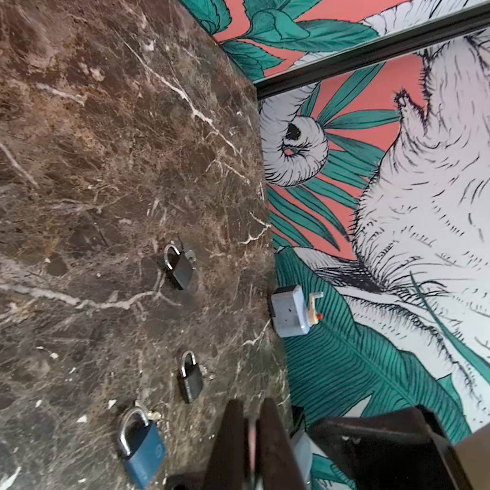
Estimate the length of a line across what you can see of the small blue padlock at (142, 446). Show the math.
Actual size ≈ 3.7 cm
Opposite edges: (121, 454), (161, 439)
Size in pixels = √((161 - 121)² + (454 - 439)²) = 43 px
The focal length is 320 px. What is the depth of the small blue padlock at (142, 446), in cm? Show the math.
Depth = focal length · actual size / size in pixels = 320 · 3.7 / 43 = 27.5 cm
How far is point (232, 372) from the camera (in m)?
0.469
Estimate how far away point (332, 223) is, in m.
0.729
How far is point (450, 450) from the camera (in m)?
0.204
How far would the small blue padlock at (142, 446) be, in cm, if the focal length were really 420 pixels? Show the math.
Depth = focal length · actual size / size in pixels = 420 · 3.7 / 43 = 36.1 cm
